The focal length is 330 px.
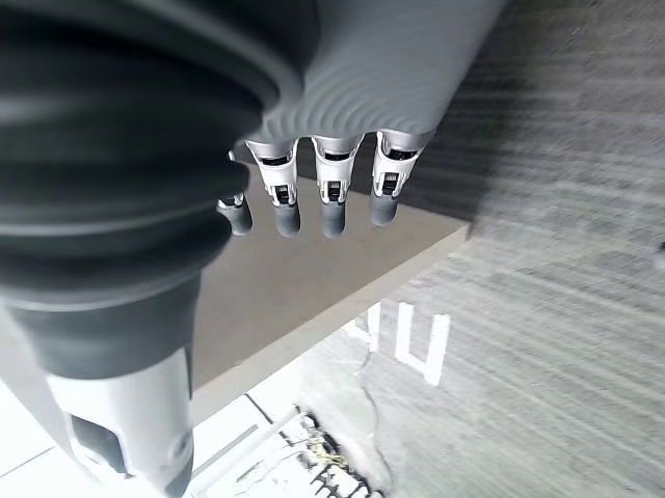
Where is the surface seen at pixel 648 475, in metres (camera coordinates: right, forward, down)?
(0.644, 0.618, 0.405)

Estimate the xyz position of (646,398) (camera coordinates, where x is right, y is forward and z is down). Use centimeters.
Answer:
(59.0, 57.8, 23.6)

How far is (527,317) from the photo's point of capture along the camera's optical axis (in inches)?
27.71

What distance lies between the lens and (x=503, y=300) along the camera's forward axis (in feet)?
2.393

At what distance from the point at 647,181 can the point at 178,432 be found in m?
0.673

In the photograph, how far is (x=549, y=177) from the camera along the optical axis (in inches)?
22.60

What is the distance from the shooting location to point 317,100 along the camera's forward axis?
8.9cm

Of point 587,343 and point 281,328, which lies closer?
point 281,328

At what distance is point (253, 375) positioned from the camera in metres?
0.436

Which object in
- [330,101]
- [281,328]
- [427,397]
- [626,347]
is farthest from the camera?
[427,397]

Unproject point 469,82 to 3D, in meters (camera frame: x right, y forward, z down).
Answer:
(0.284, 0.613, -0.344)

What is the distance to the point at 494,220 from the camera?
0.680 meters

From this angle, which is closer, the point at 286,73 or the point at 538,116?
the point at 286,73

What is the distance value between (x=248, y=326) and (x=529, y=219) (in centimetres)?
55.4

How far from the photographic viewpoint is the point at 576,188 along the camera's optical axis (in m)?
0.549

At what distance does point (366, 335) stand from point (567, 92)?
2.942 ft

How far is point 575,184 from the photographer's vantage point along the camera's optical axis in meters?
0.548

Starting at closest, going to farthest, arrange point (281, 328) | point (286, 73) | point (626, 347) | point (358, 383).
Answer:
1. point (286, 73)
2. point (281, 328)
3. point (626, 347)
4. point (358, 383)

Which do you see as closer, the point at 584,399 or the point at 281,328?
the point at 281,328

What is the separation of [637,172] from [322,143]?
1.893 ft

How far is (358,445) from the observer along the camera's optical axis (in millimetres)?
1605

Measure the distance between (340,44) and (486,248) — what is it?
0.740 metres

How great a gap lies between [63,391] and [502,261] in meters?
0.776
